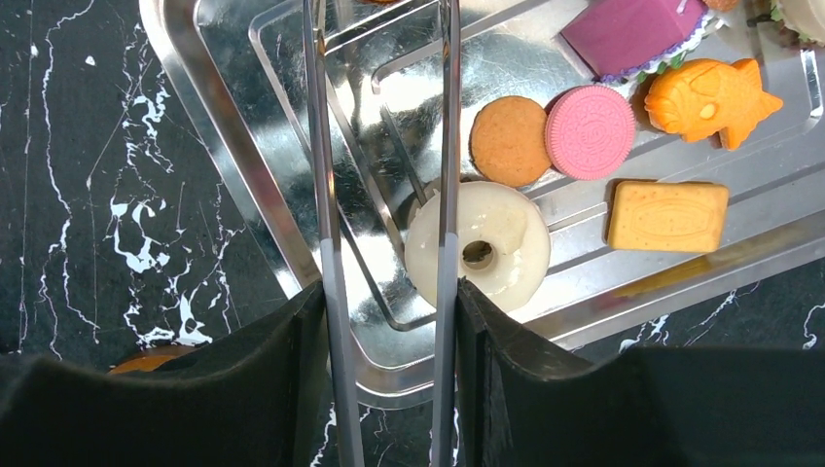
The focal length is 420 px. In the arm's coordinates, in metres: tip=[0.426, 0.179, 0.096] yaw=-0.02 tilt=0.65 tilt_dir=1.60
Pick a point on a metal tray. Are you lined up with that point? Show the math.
Metal tray: at (225, 43)
Going straight down, the gripper lands at: (401, 237)
Gap right in the picture ≈ -0.083 m
Gap up in the picture ≈ 0.097 m
Picture right, in the arm's axes = (cos(yaw), sin(yaw)) = (cos(-0.02), sin(-0.02)) = (1.000, -0.020)
Picture up, in the arm's axes = (-sin(yaw), cos(yaw)) = (0.020, 1.000)
Move = gap right · picture right + gap up · picture up = -0.083 · (1.000, -0.020) + 0.097 · (0.020, 1.000) = (-0.081, 0.099) m
Target = tip + move = (0.426, 0.179) + (-0.081, 0.099) = (0.345, 0.278) m
Distance to move = √((-0.081)² + 0.099²) = 0.128 m
Lined up (within 0.02 m)? 0.128 ≥ 0.02, so no
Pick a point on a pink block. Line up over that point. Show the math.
Pink block: at (623, 31)
Going straight down, the gripper lands at: (401, 237)
Gap right in the picture ≈ 0.092 m
Gap up in the picture ≈ 0.094 m
Picture right, in the arm's axes = (cos(yaw), sin(yaw)) = (cos(-0.02), sin(-0.02)) = (1.000, -0.020)
Picture up, in the arm's axes = (-sin(yaw), cos(yaw)) = (0.020, 1.000)
Move = gap right · picture right + gap up · picture up = 0.092 · (1.000, -0.020) + 0.094 · (0.020, 1.000) = (0.094, 0.092) m
Target = tip + move = (0.426, 0.179) + (0.094, 0.092) = (0.520, 0.271) m
Distance to move = √(0.094² + 0.092²) = 0.132 m
Lined up before the move (within 0.02 m)? 0.132 ≥ 0.02, so no
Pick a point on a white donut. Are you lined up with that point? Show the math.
White donut: at (499, 219)
Going straight down, the gripper lands at: (401, 237)
Gap right in the picture ≈ 0.046 m
Gap up in the picture ≈ 0.016 m
Picture right, in the arm's axes = (cos(yaw), sin(yaw)) = (cos(-0.02), sin(-0.02)) = (1.000, -0.020)
Picture up, in the arm's axes = (-sin(yaw), cos(yaw)) = (0.020, 1.000)
Move = gap right · picture right + gap up · picture up = 0.046 · (1.000, -0.020) + 0.016 · (0.020, 1.000) = (0.046, 0.015) m
Target = tip + move = (0.426, 0.179) + (0.046, 0.015) = (0.472, 0.194) m
Distance to move = √(0.046² + 0.015²) = 0.048 m
Lined up (within 0.02 m)? 0.048 ≥ 0.02, so no
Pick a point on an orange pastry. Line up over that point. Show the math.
Orange pastry: at (705, 99)
Going straight down, the gripper lands at: (401, 237)
Gap right in the picture ≈ 0.139 m
Gap up in the picture ≈ 0.069 m
Picture right, in the arm's axes = (cos(yaw), sin(yaw)) = (cos(-0.02), sin(-0.02)) = (1.000, -0.020)
Picture up, in the arm's axes = (-sin(yaw), cos(yaw)) = (0.020, 1.000)
Move = gap right · picture right + gap up · picture up = 0.139 · (1.000, -0.020) + 0.069 · (0.020, 1.000) = (0.140, 0.066) m
Target = tip + move = (0.426, 0.179) + (0.140, 0.066) = (0.566, 0.245) m
Distance to move = √(0.140² + 0.066²) = 0.155 m
Lined up before the move (within 0.02 m)? 0.155 ≥ 0.02, so no
